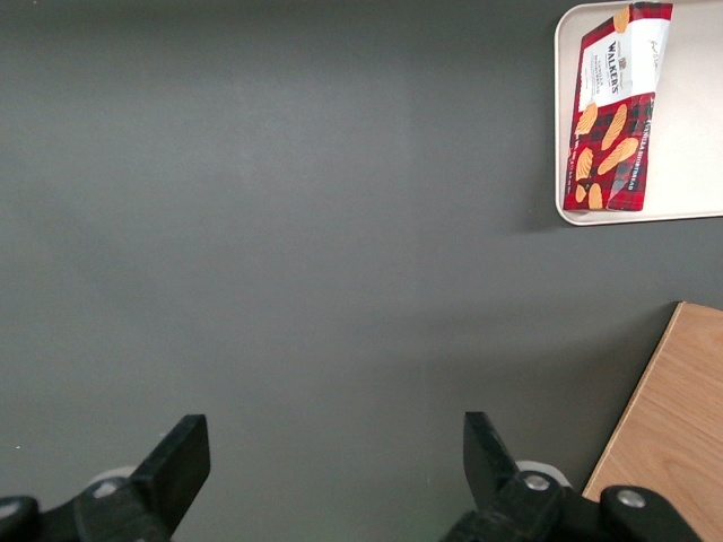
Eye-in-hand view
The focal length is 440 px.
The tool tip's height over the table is 42.7 cm.
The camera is 57.9 cm above the table.
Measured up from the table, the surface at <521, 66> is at 0.0 cm.
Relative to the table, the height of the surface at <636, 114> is 10.2 cm.
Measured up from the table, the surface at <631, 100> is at 9.4 cm.
